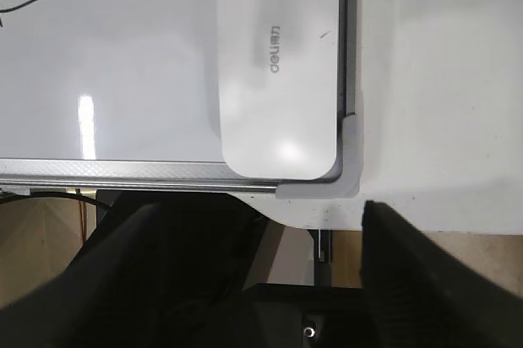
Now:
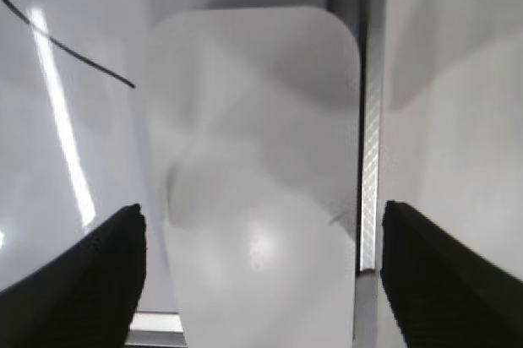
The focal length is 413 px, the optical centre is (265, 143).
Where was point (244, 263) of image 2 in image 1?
[267, 72]
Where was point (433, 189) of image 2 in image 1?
[398, 71]
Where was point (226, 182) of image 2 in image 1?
[260, 14]
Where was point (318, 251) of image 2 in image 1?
[314, 60]
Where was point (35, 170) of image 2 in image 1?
[132, 48]
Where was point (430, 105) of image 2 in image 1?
[392, 7]
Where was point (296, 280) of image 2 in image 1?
[299, 85]
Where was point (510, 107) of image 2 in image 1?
[444, 9]
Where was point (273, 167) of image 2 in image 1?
[288, 2]
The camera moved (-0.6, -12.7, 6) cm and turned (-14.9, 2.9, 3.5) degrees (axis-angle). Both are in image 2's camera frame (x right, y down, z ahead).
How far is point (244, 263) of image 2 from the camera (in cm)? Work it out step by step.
In image 1: (267, 72)
Lens distortion: small
With the camera's turn undone = (267, 72) rotated by (14.9, -2.9, -3.5) degrees = (237, -46)
Parallax in y = -46 - 263 = -309 px
Pixels from centre = -46 - 143 = -189 px
Depth = (focal length * move down - pixels from centre * move ahead) / parallax = (413 * (-12.7) - (-189) * 6) / (-309) = (-5245.1 - (-1134)) / (-309) = -4111.1 / (-309) = 13.3 cm
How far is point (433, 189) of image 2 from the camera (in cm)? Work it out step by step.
In image 1: (398, 71)
Lens distortion: small
With the camera's turn undone = (398, 71) rotated by (14.9, -2.9, -3.5) degrees = (377, -54)
Parallax in y = -54 - 189 = -243 px
Pixels from centre = -54 - 143 = -197 px
Depth = (focal length * move down - pixels from centre * move ahead) / parallax = (413 * (-12.7) - (-197) * 6) / (-243) = (-5245.1 - (-1182)) / (-243) = -4063.1 / (-243) = 16.7 cm
